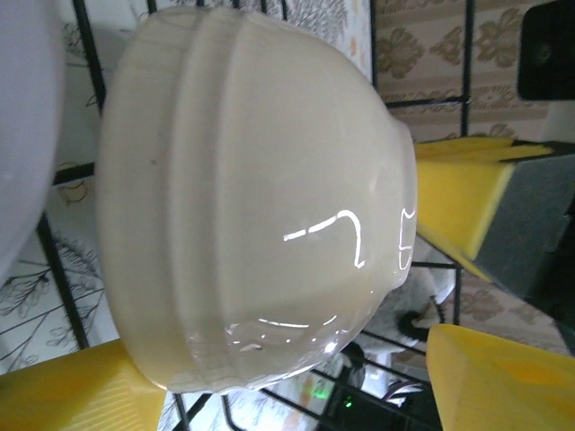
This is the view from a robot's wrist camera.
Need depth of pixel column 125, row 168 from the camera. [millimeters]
Around 62 millimeters.
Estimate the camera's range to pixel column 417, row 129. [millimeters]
534 millimeters.
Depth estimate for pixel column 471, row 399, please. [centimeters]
I'd say 7.1 centimeters.
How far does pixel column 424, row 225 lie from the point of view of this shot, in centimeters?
12.4 centimeters from the camera.
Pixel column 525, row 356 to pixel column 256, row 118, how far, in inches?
About 2.9 inches.
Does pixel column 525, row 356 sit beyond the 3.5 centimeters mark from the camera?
yes
